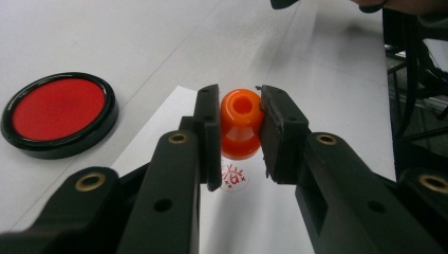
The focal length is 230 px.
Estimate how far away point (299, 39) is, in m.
0.250
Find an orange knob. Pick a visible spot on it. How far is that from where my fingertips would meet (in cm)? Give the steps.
Where the fingertips would meet: pixel (234, 117), depth ≈ 10.8 cm
Orange knob: pixel (241, 113), depth ≈ 10.2 cm
Forward = object depth − fingertip depth = 10.2 − 10.8 = -0.6 cm
Right of the fingertips ≈ 0.3 cm
Down from the fingertips ≈ -0.1 cm
Distance = √(forward² + right² + down²) = √((-0.6)² + 0.3² + (-0.1)²) = 0.7 cm
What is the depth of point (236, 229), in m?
0.128
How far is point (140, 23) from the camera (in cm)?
24.4
